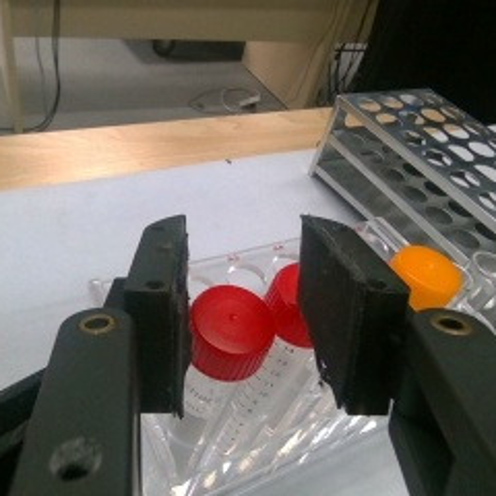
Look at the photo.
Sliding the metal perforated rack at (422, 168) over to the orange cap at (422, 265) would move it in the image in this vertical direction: down.
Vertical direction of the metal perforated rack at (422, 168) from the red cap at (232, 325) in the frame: up
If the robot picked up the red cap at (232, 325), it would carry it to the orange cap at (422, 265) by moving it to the right in the frame.
